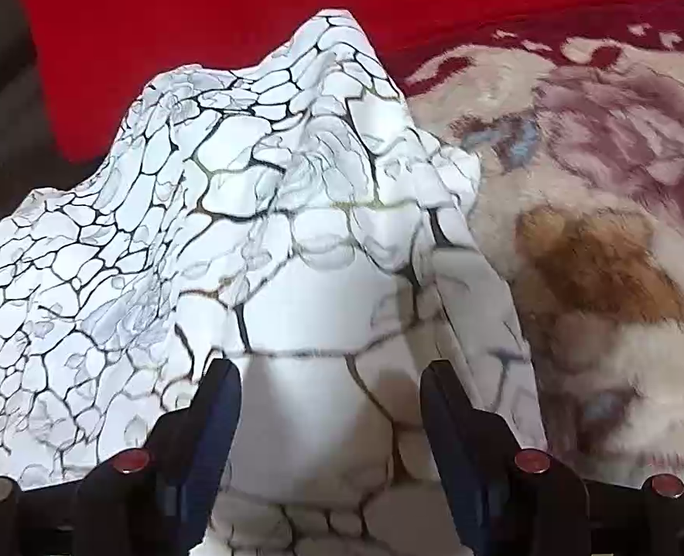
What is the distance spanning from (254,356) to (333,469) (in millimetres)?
45

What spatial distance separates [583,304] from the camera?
15.8 cm

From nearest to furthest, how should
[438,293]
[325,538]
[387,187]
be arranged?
[325,538]
[438,293]
[387,187]

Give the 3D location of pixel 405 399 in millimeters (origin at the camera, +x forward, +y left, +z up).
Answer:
(137, -19, -36)

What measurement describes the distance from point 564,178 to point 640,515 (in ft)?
0.532

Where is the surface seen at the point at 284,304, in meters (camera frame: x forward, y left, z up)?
(0.157, 0.019, -0.009)

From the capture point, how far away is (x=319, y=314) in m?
0.153

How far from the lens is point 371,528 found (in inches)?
4.97

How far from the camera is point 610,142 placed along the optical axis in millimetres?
195

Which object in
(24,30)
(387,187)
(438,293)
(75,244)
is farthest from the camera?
(24,30)

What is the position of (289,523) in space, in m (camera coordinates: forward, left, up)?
(0.132, 0.015, -0.075)

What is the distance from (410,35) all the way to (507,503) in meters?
0.346

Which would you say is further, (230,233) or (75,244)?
(75,244)

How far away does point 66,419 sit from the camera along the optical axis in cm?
20.6

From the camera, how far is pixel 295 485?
135mm

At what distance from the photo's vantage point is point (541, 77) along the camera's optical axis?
241 millimetres

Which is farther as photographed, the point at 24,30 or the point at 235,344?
the point at 24,30

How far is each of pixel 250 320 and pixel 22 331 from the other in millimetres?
200

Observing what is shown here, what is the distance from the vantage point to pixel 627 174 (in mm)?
181

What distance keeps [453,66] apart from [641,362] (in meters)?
0.224

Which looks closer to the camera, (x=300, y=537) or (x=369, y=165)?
(x=300, y=537)

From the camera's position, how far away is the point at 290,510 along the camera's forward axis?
13.3cm

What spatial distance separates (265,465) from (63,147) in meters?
0.425
